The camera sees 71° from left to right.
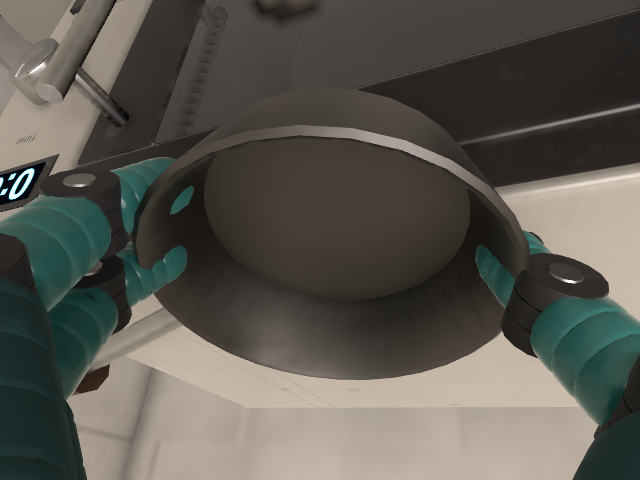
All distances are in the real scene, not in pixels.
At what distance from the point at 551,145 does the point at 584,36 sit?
0.039 m

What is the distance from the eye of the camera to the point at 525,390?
387mm

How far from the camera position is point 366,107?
0.311 feet

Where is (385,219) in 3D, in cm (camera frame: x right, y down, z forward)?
(1.9, -0.6, 13.1)

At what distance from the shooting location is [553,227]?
0.586ft

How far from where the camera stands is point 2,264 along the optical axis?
6.9cm

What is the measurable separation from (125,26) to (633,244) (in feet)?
1.085

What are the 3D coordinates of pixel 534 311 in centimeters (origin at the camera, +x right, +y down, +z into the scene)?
(4.8, 1.6, 10.0)

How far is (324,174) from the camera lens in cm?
12.2

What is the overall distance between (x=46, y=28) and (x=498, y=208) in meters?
0.521

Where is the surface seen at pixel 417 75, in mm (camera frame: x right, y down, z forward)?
(37, -62, 171)

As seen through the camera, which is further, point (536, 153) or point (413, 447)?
point (413, 447)

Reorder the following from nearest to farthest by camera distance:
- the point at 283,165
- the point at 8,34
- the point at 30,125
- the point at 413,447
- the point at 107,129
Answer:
the point at 283,165, the point at 107,129, the point at 30,125, the point at 413,447, the point at 8,34

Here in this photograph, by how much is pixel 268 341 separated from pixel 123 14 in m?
0.293

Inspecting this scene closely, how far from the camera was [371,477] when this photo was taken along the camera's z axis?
21.36 inches

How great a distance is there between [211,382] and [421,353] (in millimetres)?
358

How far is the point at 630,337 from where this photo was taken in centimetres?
8.3

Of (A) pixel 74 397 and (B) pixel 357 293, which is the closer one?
(B) pixel 357 293

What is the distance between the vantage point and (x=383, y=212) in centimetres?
12.9

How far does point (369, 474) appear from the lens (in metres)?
0.545

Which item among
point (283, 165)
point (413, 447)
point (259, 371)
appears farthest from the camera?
point (413, 447)

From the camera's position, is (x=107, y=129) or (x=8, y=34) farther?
(x=8, y=34)

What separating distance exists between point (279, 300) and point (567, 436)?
1.546ft
